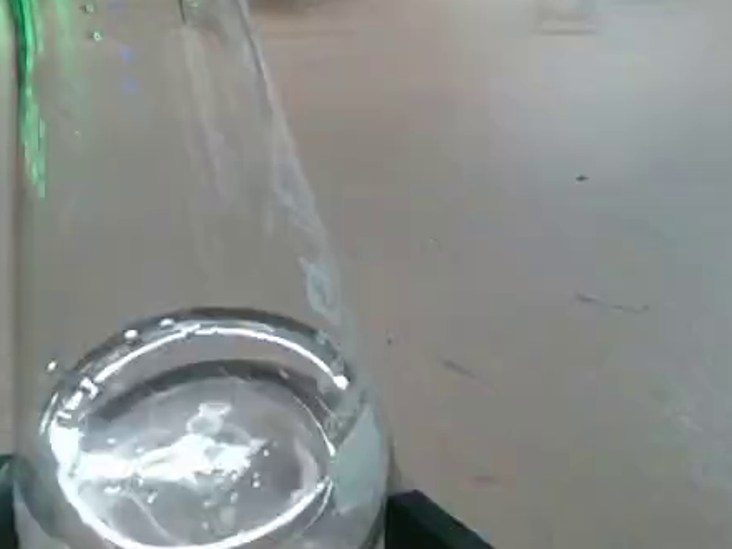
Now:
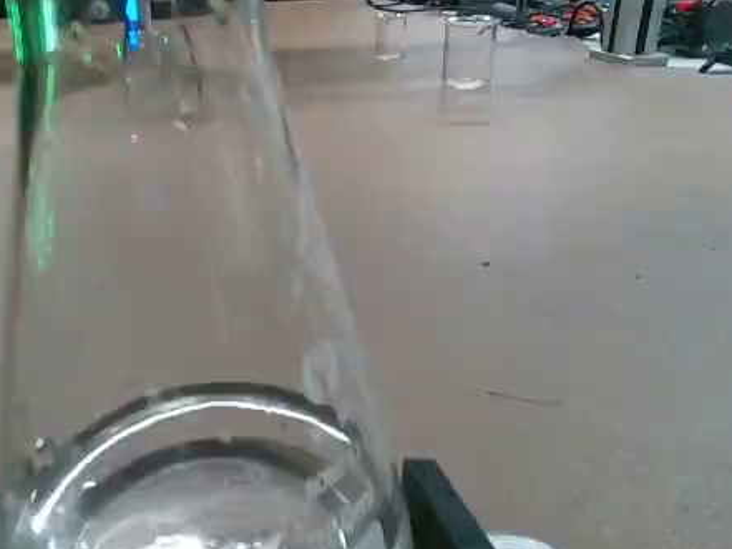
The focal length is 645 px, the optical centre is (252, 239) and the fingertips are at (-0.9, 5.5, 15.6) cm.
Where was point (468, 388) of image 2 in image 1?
[555, 295]
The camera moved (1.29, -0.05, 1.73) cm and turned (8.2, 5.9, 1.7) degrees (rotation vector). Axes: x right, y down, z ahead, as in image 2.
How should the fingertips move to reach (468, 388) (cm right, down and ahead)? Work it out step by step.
Same point in image 1: (555, 295)
Lens distortion: small, but the shift is too small to rely on once the turn is undone
Estimated depth: about 19.2 cm
Right of the camera = (x - centre x) * depth / focal length = (468 - 252) * 19.2 / 645 = 6.4 cm
Down from the camera = (y - centre y) * depth / focal length = (388 - 239) * 19.2 / 645 = 4.4 cm
Offset = (right, down, depth) - fingertips = (6.4, 4.4, 19.2) - (-0.9, 5.5, 15.6) = (7.3, -1.1, 3.6) cm
If I closed now, would that point be between the fingertips? no
